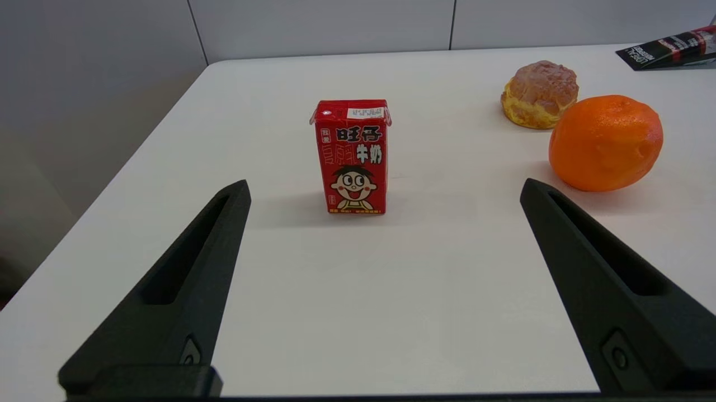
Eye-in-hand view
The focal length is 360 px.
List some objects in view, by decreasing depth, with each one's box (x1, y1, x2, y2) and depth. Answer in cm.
black snack package: [616, 26, 716, 70], 47.9 cm
yellow brown pastry: [501, 60, 579, 129], 36.7 cm
orange fruit: [549, 95, 663, 192], 26.2 cm
red milk carton: [310, 99, 392, 214], 25.0 cm

